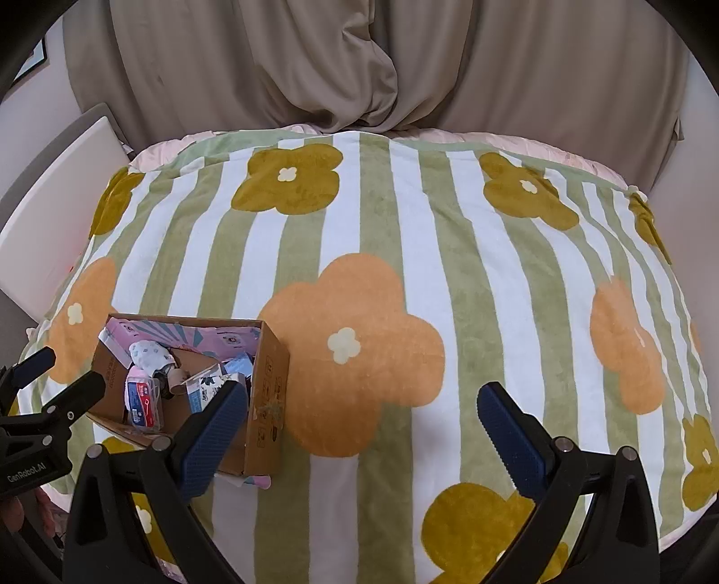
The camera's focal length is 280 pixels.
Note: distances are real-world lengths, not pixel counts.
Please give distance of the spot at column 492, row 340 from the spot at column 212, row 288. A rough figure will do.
I get 42 cm.
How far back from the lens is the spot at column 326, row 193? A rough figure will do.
Around 47 cm.
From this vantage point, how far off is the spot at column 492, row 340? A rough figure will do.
I'd say 37 cm.
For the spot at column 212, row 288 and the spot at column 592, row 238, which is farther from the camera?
The spot at column 592, row 238 is farther.
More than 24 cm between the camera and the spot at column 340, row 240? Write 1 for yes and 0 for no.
1
